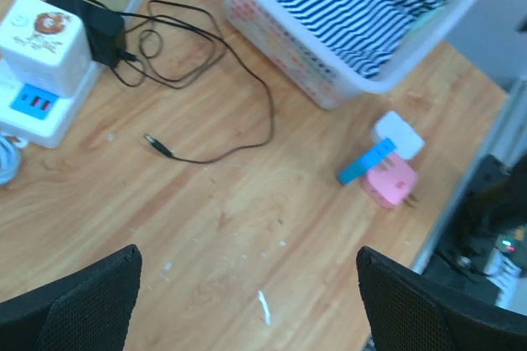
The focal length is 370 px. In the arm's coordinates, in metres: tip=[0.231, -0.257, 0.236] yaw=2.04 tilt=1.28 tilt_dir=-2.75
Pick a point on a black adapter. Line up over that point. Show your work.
Black adapter: at (103, 23)
Where the gripper would land: (190, 312)
Offset right in the picture: about -0.111 m
Offset up in the picture: about 0.254 m
Picture right, in the arm's axes = (cos(yaw), sin(yaw)) = (cos(2.04), sin(2.04)) = (-0.452, 0.892)
Picture up, in the arm's axes = (-sin(yaw), cos(yaw)) = (-0.892, -0.452)
Move = offset right * picture right + offset up * picture up = -0.111 * (-0.452, 0.892) + 0.254 * (-0.892, -0.452) = (-0.176, -0.214) m
New position = tip + move = (0.231, -0.257) + (-0.176, -0.214) = (0.055, -0.471) m
Distance to move = sqrt((-0.176)^2 + (-0.214)^2) = 0.277 m
Lined up before the move (within 0.02 m)? 0.277 >= 0.02, so no
